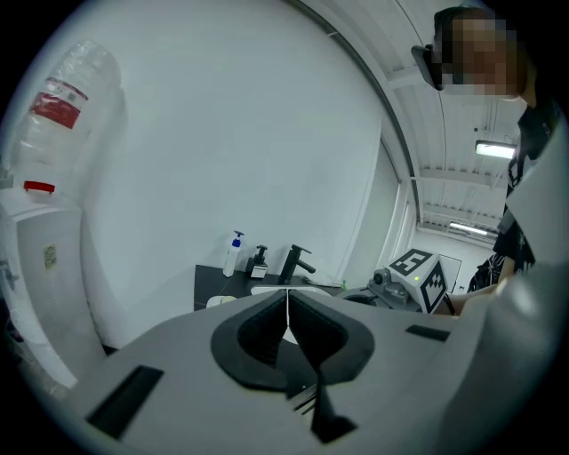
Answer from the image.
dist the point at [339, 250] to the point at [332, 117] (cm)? roughly 88.3 cm
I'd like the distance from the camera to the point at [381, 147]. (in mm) Somewhere near 1414 mm.
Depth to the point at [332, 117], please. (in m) Estimated at 0.672 m.
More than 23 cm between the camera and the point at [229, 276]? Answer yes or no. Yes.
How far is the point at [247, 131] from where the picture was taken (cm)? Maybe 45.7 cm.
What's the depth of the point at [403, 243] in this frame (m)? About 2.558 m from the camera.
